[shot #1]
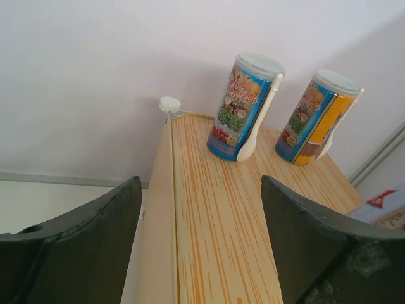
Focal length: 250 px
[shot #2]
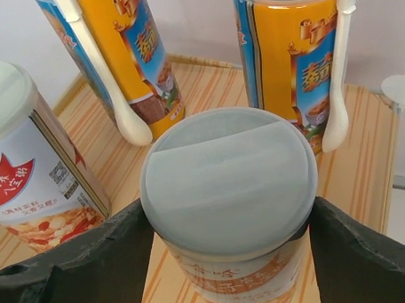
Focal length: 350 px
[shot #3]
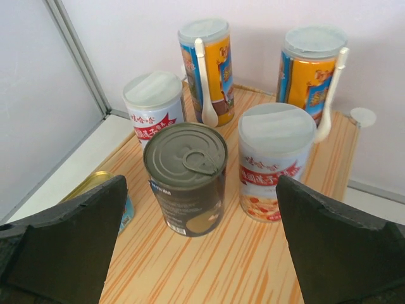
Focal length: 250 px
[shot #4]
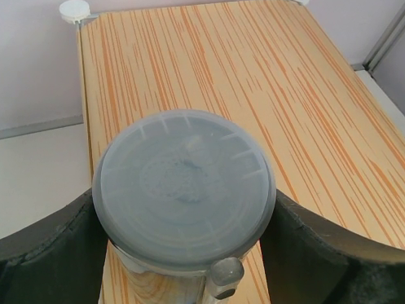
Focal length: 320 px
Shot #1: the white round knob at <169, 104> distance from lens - 40.7 cm
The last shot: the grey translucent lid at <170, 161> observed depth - 11.4 cm
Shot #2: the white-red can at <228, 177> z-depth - 12.7 cm
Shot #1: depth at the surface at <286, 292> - 10.7 cm
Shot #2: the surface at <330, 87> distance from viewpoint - 21.2 cm
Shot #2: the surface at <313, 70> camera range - 19.7 cm
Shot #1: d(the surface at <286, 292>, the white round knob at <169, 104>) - 34.5 cm
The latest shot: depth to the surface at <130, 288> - 22.3 cm
